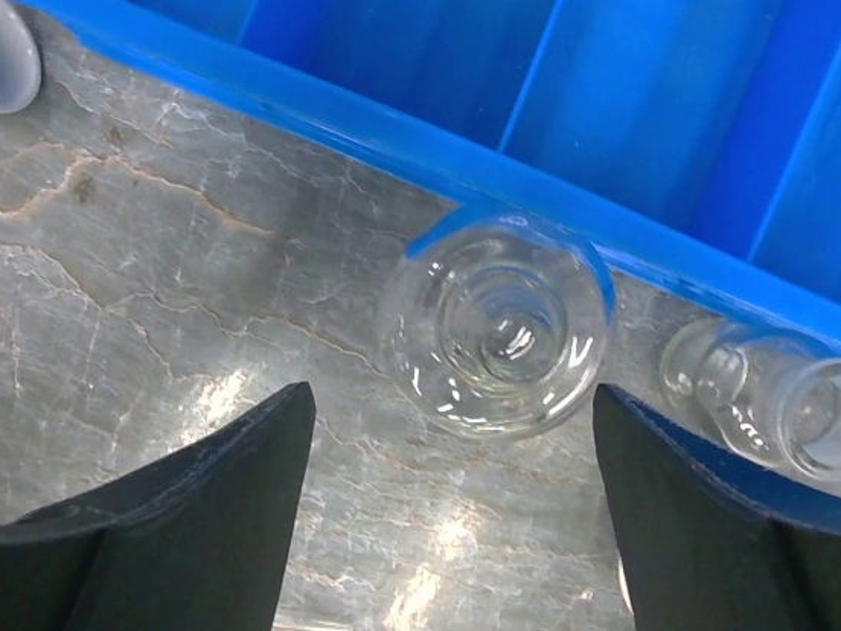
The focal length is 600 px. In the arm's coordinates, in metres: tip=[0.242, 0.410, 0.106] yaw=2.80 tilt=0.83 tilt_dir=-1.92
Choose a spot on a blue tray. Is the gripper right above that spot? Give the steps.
Blue tray: at (695, 72)
Spot straight below the gripper: (452, 346)
Offset right in the image: about 0.096 m
Offset up in the image: about 0.107 m
Image right, in the arm's axes = (cos(yaw), sin(yaw)) = (cos(2.80), sin(2.80)) = (-0.942, 0.335)
Image up, in the arm's axes = (-sin(yaw), cos(yaw)) = (-0.335, -0.942)
Move = offset right * image right + offset up * image up = 0.096 * (-0.942, 0.335) + 0.107 * (-0.335, -0.942) = (-0.126, -0.069) m
Target = tip + move = (0.242, 0.410) + (-0.126, -0.069) = (0.116, 0.341) m
Distance to move = sqrt((-0.126)^2 + (-0.069)^2) = 0.144 m
Lined up (within 0.02 m)? 0.144 >= 0.02, so no
